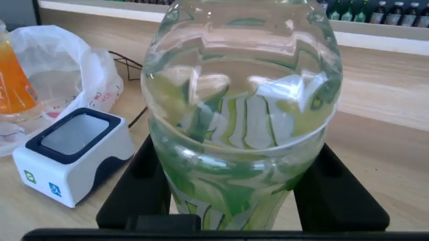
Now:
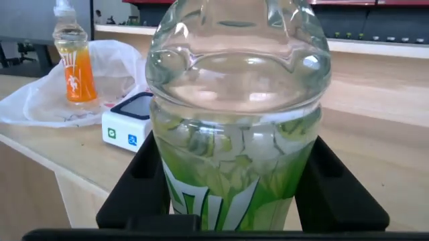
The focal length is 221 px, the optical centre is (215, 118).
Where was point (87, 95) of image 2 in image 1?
[20, 104]
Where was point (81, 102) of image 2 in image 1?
[12, 113]
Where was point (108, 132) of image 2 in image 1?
[26, 175]
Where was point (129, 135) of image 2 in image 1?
[50, 183]
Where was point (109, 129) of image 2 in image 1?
[26, 172]
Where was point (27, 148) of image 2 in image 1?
out of view
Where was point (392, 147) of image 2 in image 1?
[402, 173]
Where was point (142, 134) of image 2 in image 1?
[64, 183]
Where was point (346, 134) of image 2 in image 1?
[346, 152]
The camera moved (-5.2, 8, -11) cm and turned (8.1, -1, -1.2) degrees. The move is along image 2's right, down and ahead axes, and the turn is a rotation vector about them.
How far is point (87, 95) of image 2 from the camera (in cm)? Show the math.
Same point in image 1: (20, 104)
Lens distortion: small
Corrected for the turn = (20, 104) rotated by (-8.1, 1, 1.2) degrees = (27, 131)
Shift in x = 27 - 87 = -60 px
Pixels from centre = 27 - 215 = -188 px
Depth = (focal length × move right - pixels from centre × move ahead) / shift = (221 × (-5.2) - (-188) × (-11)) / (-60) = (-1149.2 - 2068) / (-60) = -3217.2 / (-60) = 53.6 cm
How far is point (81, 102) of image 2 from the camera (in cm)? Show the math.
Same point in image 1: (12, 113)
Lens distortion: small
Corrected for the turn = (12, 113) rotated by (-8.1, 1, 1.2) degrees = (18, 140)
Shift in x = 18 - 81 = -63 px
Pixels from centre = 18 - 215 = -197 px
Depth = (focal length × move right - pixels from centre × move ahead) / shift = (221 × (-5.2) - (-197) × (-11)) / (-63) = (-1149.2 - 2167) / (-63) = -3316.2 / (-63) = 52.6 cm
